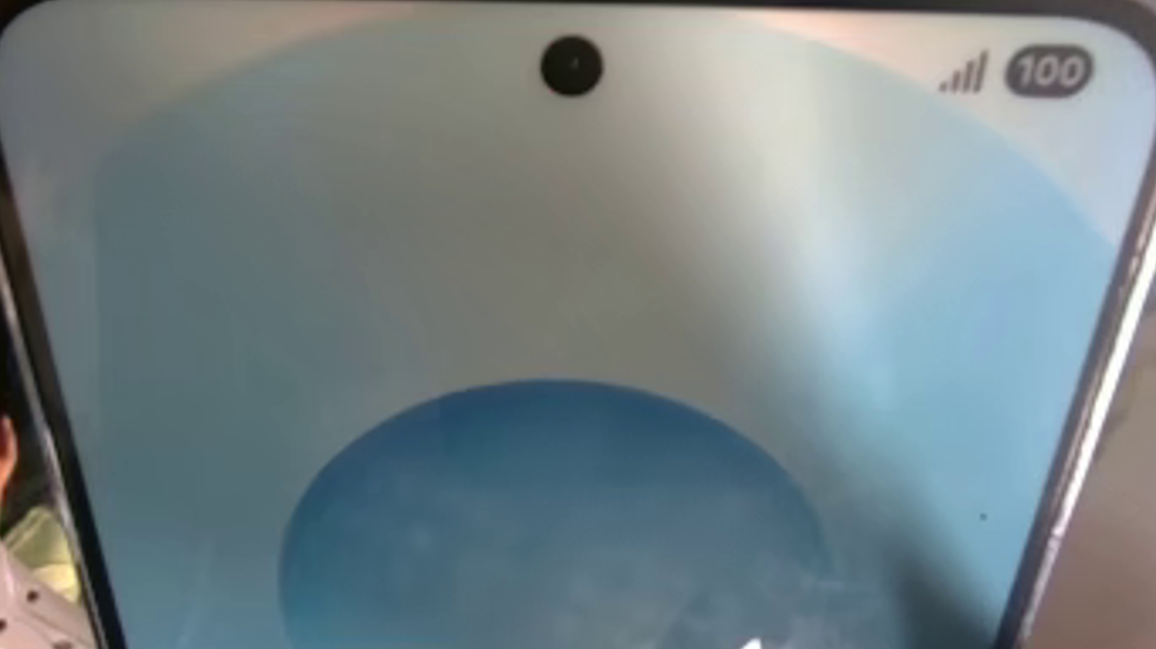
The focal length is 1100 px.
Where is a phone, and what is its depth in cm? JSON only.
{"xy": [572, 278], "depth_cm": 6.9}
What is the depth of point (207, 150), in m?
0.07
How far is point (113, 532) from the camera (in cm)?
7.9
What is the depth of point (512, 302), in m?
0.07
